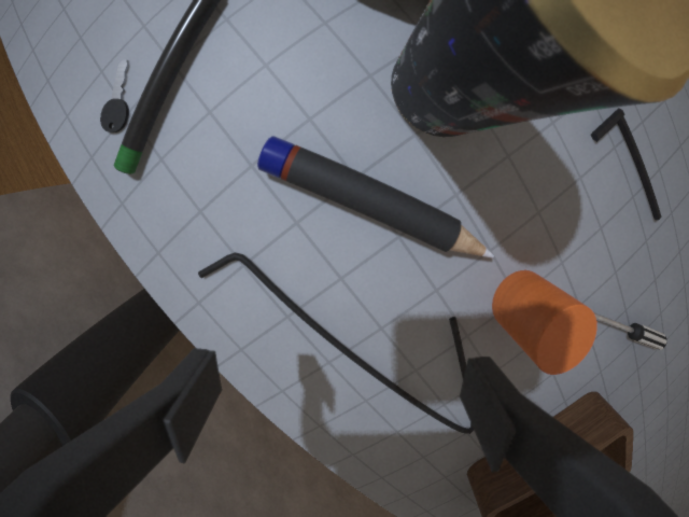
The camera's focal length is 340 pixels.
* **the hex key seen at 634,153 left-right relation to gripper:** Right.
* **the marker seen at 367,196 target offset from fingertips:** 0.01 meters to the right / 0.05 meters up / 0.07 meters forward.
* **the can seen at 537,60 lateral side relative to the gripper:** Right.
